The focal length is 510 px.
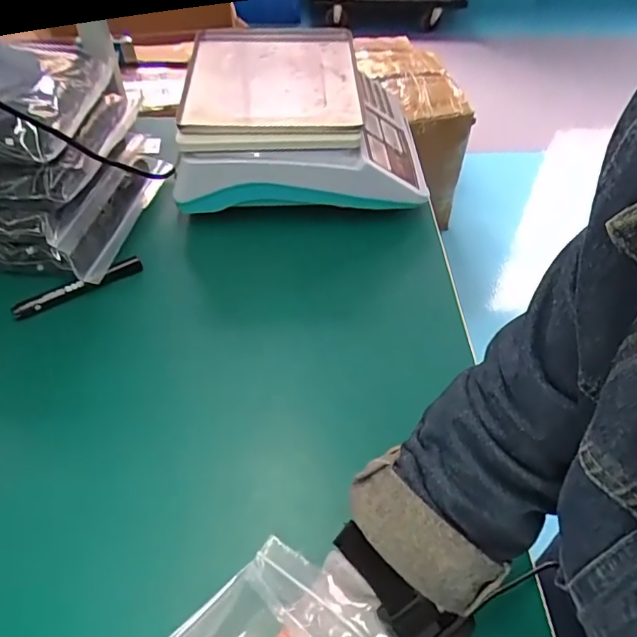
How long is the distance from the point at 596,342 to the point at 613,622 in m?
0.13

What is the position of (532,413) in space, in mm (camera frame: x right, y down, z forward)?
(118, 52, 284)

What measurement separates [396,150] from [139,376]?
432 mm

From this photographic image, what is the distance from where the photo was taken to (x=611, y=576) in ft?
0.78

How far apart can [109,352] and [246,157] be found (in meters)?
0.27

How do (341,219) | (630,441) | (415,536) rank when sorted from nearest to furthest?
(630,441) → (415,536) → (341,219)

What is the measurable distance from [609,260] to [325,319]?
0.45 meters

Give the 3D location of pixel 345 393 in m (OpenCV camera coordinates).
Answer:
(0.037, 0.102, 0.704)

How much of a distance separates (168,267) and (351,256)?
0.22m

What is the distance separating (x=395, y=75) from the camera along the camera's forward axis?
1.50m

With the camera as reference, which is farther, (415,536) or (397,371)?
(397,371)

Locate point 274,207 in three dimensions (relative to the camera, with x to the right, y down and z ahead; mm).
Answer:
(-56, -143, 663)

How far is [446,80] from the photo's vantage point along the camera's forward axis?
1501 millimetres

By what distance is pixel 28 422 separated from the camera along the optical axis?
21.05 inches

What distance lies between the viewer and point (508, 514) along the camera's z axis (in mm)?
324

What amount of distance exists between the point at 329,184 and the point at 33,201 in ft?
1.08

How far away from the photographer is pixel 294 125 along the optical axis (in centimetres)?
58.4

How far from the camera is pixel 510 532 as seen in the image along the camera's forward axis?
32.7 cm

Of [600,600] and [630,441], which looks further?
[600,600]

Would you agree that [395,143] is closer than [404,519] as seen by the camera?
No

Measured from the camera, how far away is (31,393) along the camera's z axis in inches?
21.31

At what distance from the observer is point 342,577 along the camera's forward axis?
0.33 metres

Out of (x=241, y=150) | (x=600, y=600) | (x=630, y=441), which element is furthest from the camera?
(x=241, y=150)
